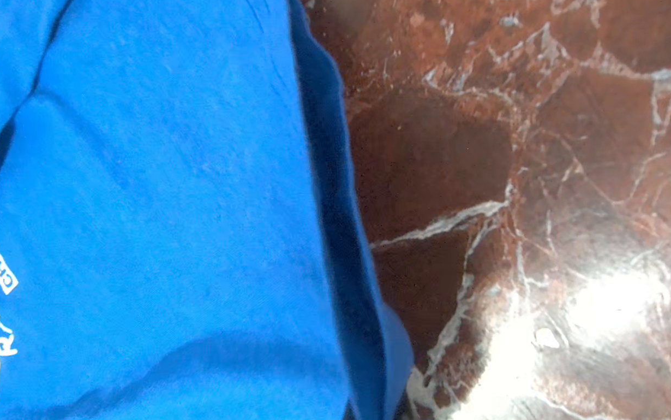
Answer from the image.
Measured in 3D, the distance from the point at [116, 82] to the point at [547, 361] is one hundred ninety-five millimetres.
As the crow flies, the point at [138, 49] to the point at [381, 74] is one hundred millimetres.
The estimated distance from the point at [273, 202] to the point at [182, 154] is forty-three millimetres.
For the point at [547, 361] versus the point at [182, 154], the deeper object is the point at [182, 154].
The camera sees the point at [381, 74] at a depth of one hundred twenty-six millimetres.
Of the pair the point at [374, 159] and the point at [138, 49], the one farther out is the point at [138, 49].
From where the picture was taken, the point at [273, 202] is about one hundred forty-seven millimetres away.
The point at [116, 82] lies at roughly one hundred sixty-one millimetres from the camera.
